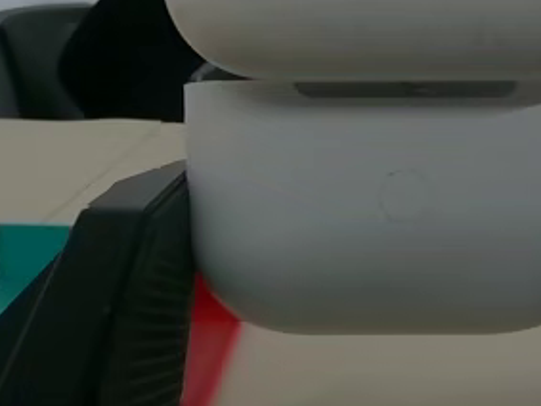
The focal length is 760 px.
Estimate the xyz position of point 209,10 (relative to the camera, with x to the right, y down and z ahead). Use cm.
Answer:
(-0.6, -1.9, 7.5)

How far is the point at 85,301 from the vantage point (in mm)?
69

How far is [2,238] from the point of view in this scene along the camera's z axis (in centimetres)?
45.6

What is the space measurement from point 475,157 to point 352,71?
0.017 meters

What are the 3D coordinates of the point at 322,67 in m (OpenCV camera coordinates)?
(0.005, -0.014, 0.078)

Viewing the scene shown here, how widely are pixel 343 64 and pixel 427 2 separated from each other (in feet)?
0.036

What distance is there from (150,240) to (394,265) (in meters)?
0.027

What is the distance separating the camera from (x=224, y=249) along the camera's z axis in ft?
0.288

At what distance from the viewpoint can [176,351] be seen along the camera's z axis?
8.4 centimetres

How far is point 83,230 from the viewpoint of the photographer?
0.077m

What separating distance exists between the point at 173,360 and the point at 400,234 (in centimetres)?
2.8

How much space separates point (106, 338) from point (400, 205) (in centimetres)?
3.4

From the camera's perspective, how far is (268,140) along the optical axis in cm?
8.4

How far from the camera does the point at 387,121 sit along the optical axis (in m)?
0.082

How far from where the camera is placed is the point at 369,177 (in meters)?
0.082

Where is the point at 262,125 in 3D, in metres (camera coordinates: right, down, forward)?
(-0.001, -0.009, 0.084)

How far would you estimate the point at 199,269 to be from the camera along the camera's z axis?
92mm
